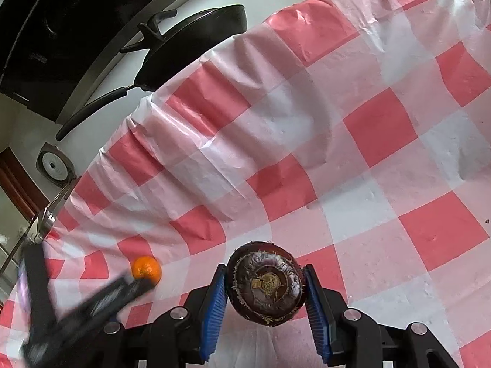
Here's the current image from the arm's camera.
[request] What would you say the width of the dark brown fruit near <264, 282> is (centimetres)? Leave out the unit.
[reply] 3.9
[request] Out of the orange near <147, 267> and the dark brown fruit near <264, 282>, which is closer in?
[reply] dark brown fruit
